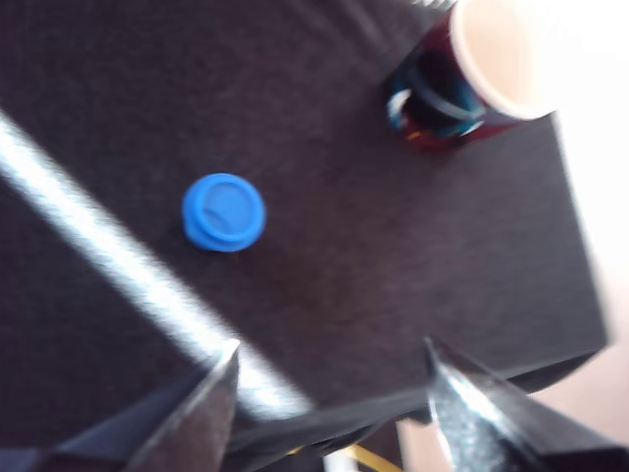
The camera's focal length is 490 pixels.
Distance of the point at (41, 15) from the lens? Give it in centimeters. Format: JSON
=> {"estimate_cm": 24.1}
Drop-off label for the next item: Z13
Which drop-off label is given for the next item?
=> The drop-off label for the next item is Z13.
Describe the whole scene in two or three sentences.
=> A small, round blue object sits on a dark surface, with a cup standing near the surface's edge. A pale stripe runs diagonally across the surface, and the area beyond the edge is very bright. The tips of a gripper show at the bottom of the view.
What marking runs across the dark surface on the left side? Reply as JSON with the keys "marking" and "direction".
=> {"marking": "pale stripe", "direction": "diagonal"}
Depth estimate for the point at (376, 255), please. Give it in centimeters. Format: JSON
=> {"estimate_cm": 30.3}
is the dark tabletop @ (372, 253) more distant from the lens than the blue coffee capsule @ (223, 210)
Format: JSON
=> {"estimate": true}
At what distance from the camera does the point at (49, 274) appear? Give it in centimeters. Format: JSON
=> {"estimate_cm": 22.1}
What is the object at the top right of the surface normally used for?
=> It is normally used for holding a drink.
